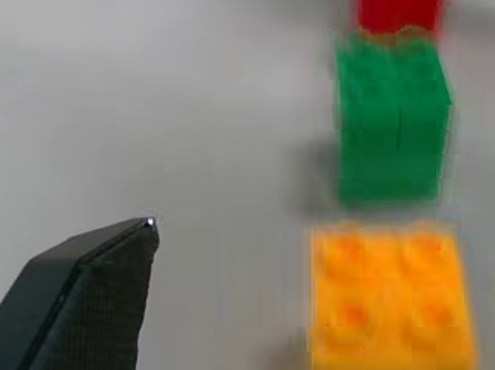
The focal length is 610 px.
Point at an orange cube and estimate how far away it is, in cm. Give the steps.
Position in the image: (393, 343)
Edges: (309, 333), (474, 333)
Size in pixels = 474 - 309 = 165 px
Real size ≈ 3.0 cm
Distance from the camera = focal length * real size / size in pixels = 610 * 3.0 / 165 = 11.1 cm
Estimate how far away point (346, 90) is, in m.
0.158
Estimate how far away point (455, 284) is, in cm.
11.4
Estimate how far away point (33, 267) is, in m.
0.075
